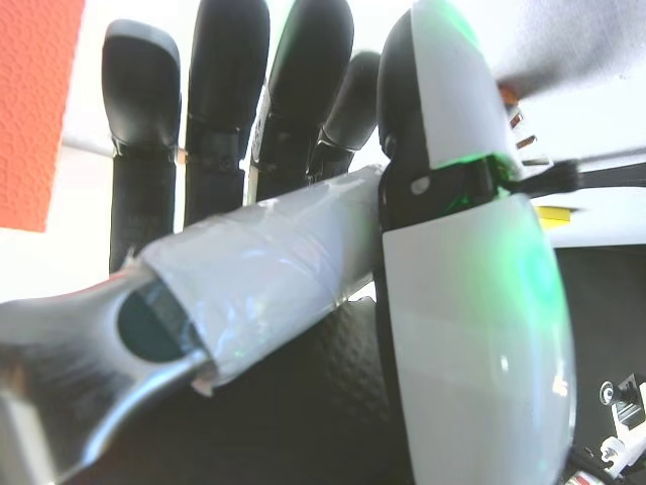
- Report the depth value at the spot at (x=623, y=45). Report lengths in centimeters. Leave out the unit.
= 13.4
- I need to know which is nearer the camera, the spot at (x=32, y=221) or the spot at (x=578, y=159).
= spot at (x=32, y=221)
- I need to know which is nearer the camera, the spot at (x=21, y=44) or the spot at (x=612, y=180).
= spot at (x=21, y=44)
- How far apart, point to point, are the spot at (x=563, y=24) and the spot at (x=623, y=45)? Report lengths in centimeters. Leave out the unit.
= 3.5
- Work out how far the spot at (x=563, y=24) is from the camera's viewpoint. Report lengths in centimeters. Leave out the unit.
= 12.6
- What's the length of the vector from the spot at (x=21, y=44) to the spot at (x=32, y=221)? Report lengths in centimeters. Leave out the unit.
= 7.0
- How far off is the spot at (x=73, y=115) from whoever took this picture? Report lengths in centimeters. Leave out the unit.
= 22.6
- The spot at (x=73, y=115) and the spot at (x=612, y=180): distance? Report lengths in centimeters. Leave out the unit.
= 40.3
